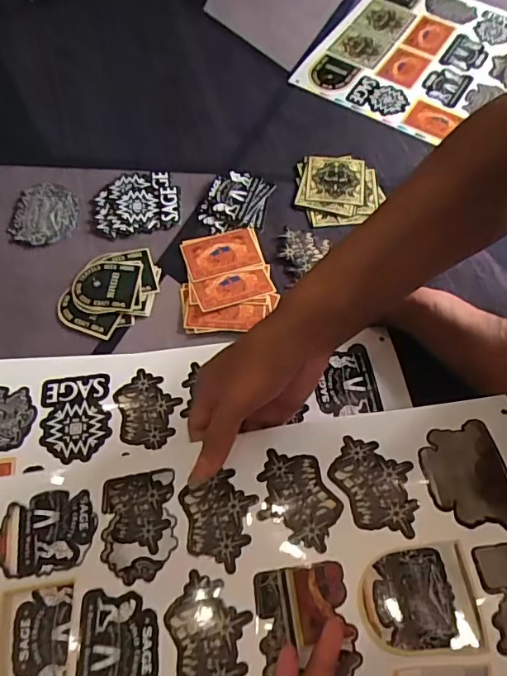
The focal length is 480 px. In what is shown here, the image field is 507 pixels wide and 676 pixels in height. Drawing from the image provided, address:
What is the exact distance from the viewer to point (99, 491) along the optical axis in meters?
0.37

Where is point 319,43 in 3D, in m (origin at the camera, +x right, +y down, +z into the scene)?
(0.090, -0.396, 0.665)

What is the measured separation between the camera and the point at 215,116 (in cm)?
62.0

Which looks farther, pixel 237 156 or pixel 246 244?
pixel 237 156

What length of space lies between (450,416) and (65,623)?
31.8 centimetres

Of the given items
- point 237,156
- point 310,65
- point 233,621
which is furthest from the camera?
point 310,65

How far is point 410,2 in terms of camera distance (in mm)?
722

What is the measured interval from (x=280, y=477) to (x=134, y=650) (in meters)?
0.14

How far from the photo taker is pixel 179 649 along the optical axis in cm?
29.6

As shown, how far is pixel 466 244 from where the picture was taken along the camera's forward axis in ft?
1.14

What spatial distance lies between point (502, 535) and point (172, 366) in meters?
0.28

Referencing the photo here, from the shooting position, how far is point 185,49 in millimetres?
669

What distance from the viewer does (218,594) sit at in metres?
0.31

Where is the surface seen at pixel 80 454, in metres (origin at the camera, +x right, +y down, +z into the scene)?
(-0.141, 0.095, 0.396)

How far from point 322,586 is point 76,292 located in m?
0.36

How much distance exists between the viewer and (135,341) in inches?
18.97

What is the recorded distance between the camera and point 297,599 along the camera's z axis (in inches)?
13.83

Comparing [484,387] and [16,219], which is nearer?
[484,387]

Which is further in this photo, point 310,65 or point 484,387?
point 310,65

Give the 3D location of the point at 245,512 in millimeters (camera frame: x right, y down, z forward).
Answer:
(-5, 122, 333)

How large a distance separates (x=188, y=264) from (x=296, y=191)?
16.0 cm

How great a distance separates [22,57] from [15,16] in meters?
0.07

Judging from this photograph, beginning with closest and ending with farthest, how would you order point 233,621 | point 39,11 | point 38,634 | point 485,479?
point 233,621 → point 38,634 → point 485,479 → point 39,11
